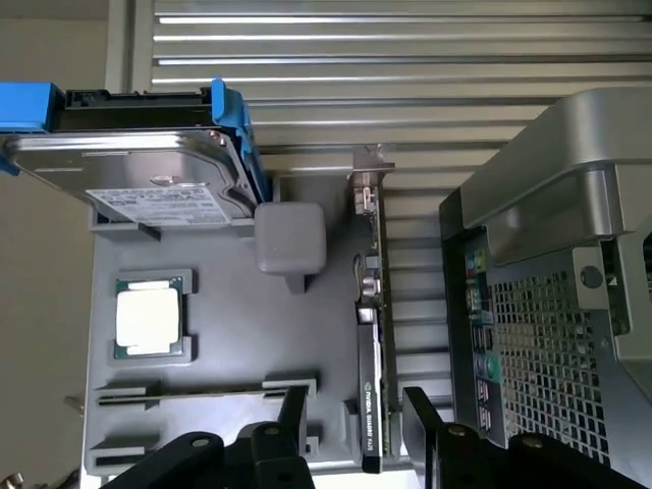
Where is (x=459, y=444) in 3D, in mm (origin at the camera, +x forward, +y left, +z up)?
(95, -32, -47)

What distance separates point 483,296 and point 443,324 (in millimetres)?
47

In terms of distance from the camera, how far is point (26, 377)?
3.644 ft

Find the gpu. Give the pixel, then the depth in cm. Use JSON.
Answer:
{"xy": [371, 336], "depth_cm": 21.8}

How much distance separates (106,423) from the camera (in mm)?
270

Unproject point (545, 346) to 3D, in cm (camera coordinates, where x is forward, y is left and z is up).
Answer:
(19.4, -10.8, -4.8)

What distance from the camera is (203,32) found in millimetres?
335

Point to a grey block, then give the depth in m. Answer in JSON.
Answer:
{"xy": [291, 239], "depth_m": 0.159}

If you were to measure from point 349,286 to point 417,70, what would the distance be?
193 millimetres

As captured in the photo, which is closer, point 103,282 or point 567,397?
point 567,397

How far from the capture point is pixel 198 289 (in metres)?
0.292

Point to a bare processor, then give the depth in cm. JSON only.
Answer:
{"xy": [149, 317], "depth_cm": 27.2}

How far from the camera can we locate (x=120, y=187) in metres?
0.200

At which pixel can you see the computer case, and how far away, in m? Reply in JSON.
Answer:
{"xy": [549, 307], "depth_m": 0.191}

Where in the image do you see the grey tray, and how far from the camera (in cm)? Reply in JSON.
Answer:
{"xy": [235, 336], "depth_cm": 28.7}

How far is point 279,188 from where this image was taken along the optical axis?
0.884 feet

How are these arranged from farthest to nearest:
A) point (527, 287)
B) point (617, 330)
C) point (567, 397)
1. point (527, 287)
2. point (567, 397)
3. point (617, 330)

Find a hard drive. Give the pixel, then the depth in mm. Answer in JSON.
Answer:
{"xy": [154, 177], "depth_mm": 192}

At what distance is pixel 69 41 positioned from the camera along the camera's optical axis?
3.866 feet

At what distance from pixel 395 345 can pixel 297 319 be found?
7.5 cm

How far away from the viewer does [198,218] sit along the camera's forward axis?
260mm

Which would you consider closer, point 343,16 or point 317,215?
point 317,215

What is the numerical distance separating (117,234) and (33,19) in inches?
53.33
